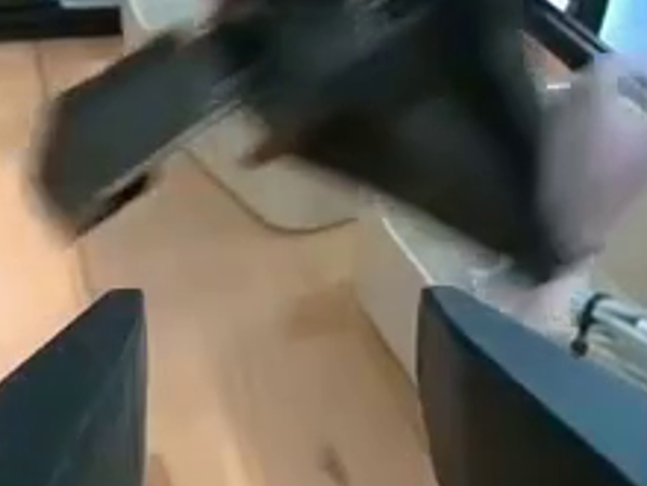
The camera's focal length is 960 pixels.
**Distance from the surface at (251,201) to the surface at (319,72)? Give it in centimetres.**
27.8

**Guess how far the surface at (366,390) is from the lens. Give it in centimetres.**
39.7

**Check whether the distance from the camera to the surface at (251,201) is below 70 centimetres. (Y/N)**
Y

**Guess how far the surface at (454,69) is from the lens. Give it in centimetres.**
22.8

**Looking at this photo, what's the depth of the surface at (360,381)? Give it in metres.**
0.401

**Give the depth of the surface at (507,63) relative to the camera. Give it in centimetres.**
22.9

